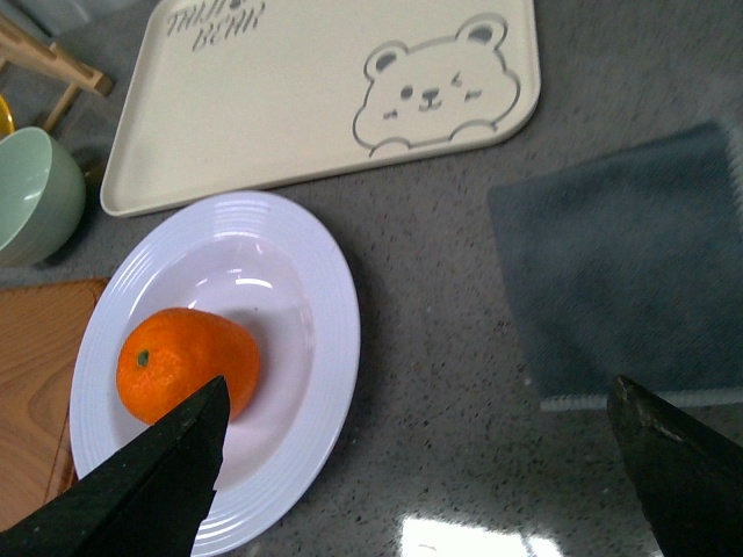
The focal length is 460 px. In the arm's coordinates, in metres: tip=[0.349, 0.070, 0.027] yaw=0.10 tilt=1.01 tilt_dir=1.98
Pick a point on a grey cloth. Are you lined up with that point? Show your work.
Grey cloth: at (620, 246)
Where the gripper would land if lowered straight down: (520, 444)
Error right in the image ≈ 0.059 m
Error up in the image ≈ 0.089 m
Image right, in the arm's axes = (cos(yaw), sin(yaw)) = (cos(0.10), sin(0.10)) = (0.995, 0.100)
Image up, in the arm's axes = (-sin(yaw), cos(yaw)) = (-0.100, 0.995)
Move = error right × image right + error up × image up = 0.059 × (0.995, 0.100) + 0.089 × (-0.100, 0.995) = (0.050, 0.094) m
Goal = tip + move = (0.349, 0.070) + (0.050, 0.094) = (0.399, 0.164) m
Length of the move = √(0.050² + 0.094²) = 0.106 m
Lined up (within 0.02 m)? 0.106 ≥ 0.02, so no
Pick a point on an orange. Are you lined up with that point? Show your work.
Orange: at (179, 348)
Where the gripper would land if lowered straight down: (520, 444)
Error right in the image ≈ -0.153 m
Error up in the image ≈ 0.044 m
Image right, in the arm's axes = (cos(yaw), sin(yaw)) = (cos(0.10), sin(0.10)) = (0.995, 0.100)
Image up, in the arm's axes = (-sin(yaw), cos(yaw)) = (-0.100, 0.995)
Move = error right × image right + error up × image up = -0.153 × (0.995, 0.100) + 0.044 × (-0.100, 0.995) = (-0.157, 0.028) m
Goal = tip + move = (0.349, 0.070) + (-0.157, 0.028) = (0.192, 0.098) m
Length of the move = √((-0.157)² + 0.028²) = 0.159 m
Lined up (within 0.02 m)? 0.159 ≥ 0.02, so no
